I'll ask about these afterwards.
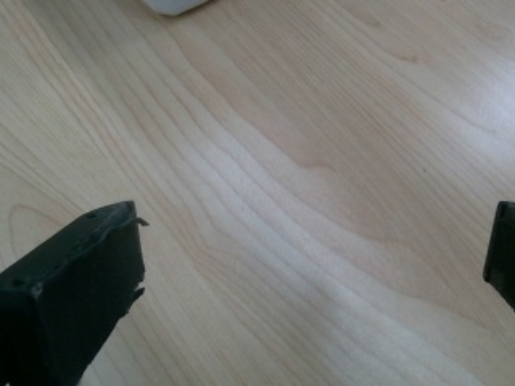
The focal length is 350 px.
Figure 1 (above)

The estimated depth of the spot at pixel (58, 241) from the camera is 7 cm.
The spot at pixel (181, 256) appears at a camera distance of 16 cm.
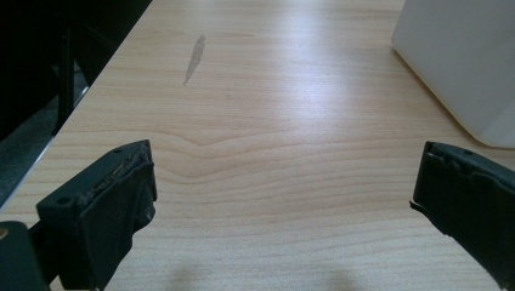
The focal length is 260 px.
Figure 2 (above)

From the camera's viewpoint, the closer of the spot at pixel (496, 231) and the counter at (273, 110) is the spot at pixel (496, 231).
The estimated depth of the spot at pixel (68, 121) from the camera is 17 cm.
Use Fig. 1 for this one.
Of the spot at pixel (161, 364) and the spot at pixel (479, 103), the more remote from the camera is the spot at pixel (479, 103).
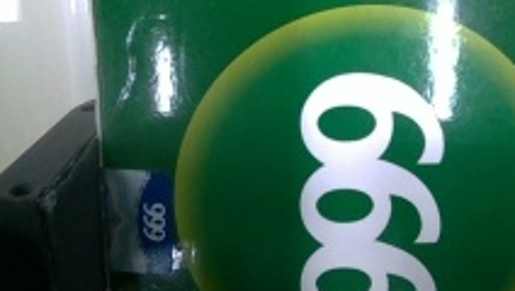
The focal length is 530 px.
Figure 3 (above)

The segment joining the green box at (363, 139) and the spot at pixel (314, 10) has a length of 2 cm.
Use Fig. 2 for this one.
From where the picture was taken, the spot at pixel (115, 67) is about 22 cm away.
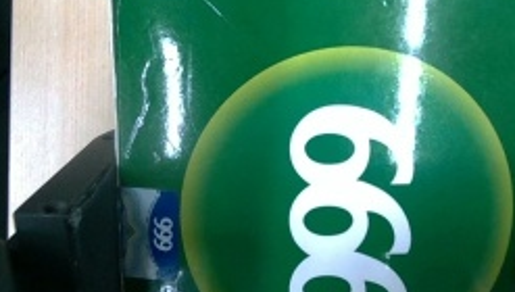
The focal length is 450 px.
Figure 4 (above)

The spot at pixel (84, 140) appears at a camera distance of 26 cm.
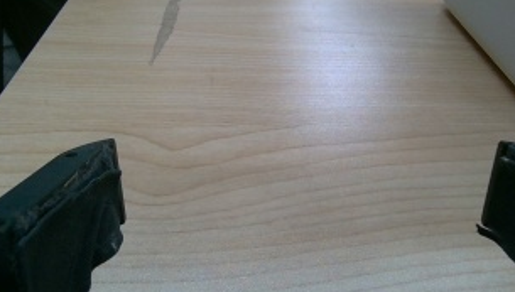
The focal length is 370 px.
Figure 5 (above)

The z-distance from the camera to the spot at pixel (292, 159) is 16 cm.
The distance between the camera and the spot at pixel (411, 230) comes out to 14 cm.
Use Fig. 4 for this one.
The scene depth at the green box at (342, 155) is 8 cm.
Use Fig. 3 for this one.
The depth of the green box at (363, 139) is 7 cm.
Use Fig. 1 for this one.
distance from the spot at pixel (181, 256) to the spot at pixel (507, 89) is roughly 22 cm
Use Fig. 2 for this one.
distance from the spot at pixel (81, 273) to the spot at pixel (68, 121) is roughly 15 cm
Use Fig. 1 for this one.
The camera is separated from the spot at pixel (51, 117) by 18 cm.
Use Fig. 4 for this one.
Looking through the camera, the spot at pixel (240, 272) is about 8 cm away.
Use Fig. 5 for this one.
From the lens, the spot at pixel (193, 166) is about 16 cm away.
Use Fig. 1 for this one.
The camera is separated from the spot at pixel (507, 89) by 21 cm.
